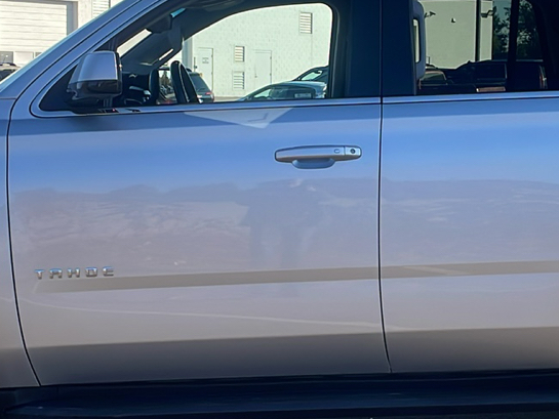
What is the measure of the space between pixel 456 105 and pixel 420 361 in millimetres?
905

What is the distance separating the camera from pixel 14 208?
4670mm

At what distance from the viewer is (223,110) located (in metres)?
4.77

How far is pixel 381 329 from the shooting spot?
15.4ft

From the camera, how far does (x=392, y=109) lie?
15.5ft

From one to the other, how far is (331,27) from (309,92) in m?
0.30

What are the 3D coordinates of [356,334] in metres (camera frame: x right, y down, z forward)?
(0.27, 0.43, 4.70)

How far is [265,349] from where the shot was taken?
4.74 m

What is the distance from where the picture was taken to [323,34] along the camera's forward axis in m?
4.98

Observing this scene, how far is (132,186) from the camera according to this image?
4661mm

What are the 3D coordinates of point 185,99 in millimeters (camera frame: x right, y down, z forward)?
(-335, -391, 4903)

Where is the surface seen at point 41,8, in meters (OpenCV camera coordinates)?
(-10.46, -8.85, 60.89)

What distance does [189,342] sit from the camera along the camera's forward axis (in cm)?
472

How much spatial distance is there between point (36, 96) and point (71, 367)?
951mm

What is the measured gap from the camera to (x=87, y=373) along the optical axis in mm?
4812
